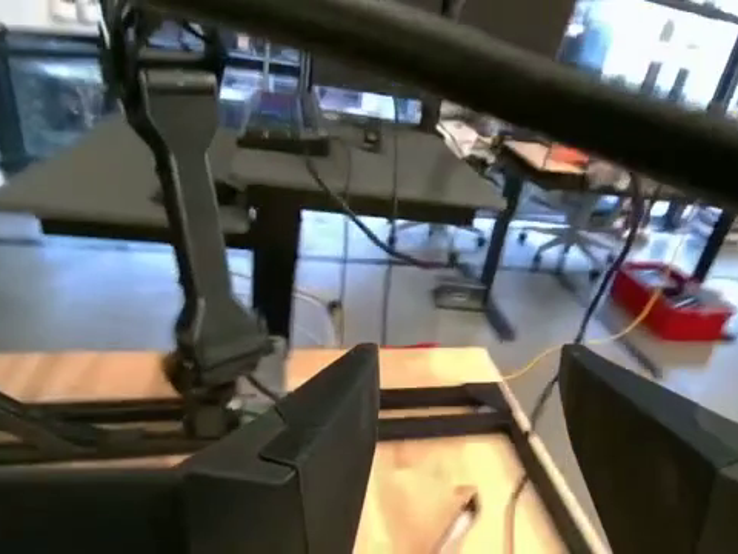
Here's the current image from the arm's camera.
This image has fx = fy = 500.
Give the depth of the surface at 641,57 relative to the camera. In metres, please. 3.356 metres
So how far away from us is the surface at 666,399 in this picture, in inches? 2.9 inches
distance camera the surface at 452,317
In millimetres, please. 2375 millimetres
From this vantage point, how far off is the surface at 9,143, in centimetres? 276.6 centimetres
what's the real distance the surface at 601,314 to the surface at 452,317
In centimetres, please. 87.9 centimetres
